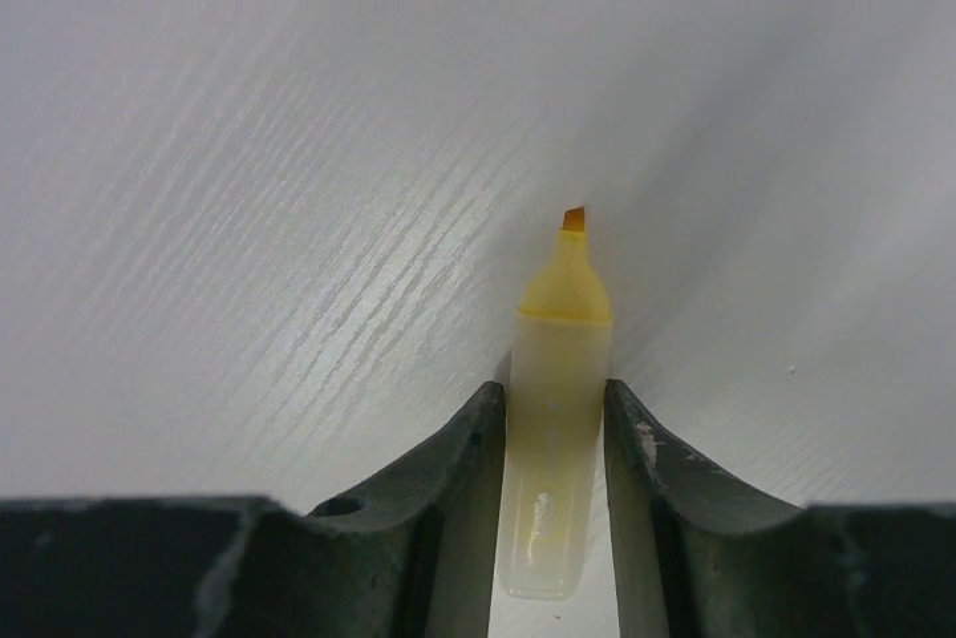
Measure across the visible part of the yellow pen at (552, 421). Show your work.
Physical size ≈ 10.3 cm
Edge pixels: (534, 597), (576, 208)
Size in the image = sqrt((576 - 534)^2 + (597 - 208)^2) = 391 px
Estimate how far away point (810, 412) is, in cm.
15.2
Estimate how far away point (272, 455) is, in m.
0.15
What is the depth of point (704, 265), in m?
0.14
